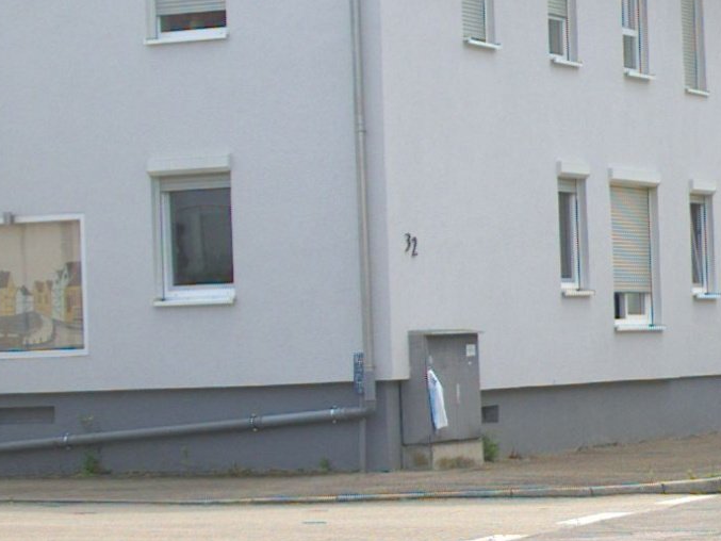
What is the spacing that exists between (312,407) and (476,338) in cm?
178

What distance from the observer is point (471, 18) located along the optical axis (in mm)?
37364

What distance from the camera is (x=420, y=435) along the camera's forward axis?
36.1 m

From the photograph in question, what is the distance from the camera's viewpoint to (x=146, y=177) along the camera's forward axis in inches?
1478

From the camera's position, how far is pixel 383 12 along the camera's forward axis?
3618 centimetres

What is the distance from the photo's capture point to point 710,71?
4506 centimetres

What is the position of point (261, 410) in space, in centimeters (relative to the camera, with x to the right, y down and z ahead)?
(-100, 140, 3697)

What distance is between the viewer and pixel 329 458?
36.6 m

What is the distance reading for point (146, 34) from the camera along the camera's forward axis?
37.6 m

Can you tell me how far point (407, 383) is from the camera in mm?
35924

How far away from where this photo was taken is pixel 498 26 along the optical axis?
38.0 metres

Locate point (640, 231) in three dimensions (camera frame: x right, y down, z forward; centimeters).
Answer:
(321, -45, 4188)

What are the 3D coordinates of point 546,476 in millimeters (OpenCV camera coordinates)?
(1780, 1964, 34889)
